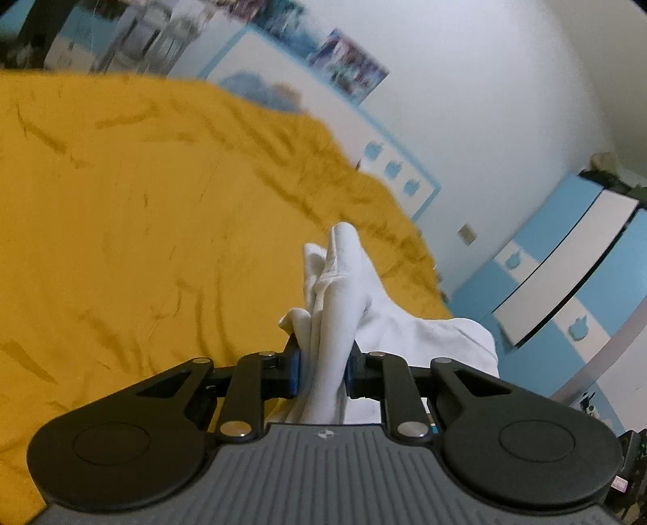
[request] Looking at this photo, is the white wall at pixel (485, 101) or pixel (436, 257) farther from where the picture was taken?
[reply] Pixel (436, 257) is deeper.
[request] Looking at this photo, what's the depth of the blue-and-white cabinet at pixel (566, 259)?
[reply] Roughly 1.59 meters.
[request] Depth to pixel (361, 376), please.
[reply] 0.10 meters or so.
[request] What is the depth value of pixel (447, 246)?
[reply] Its depth is about 2.14 meters.
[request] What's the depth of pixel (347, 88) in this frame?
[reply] Roughly 1.54 meters from the viewpoint.
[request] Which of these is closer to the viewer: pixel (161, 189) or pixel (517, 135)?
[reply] Closer: pixel (161, 189)
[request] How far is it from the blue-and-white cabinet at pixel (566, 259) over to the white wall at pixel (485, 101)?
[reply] My estimate is 1.21 meters.
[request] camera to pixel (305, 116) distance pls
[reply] The depth is 1.24 meters.
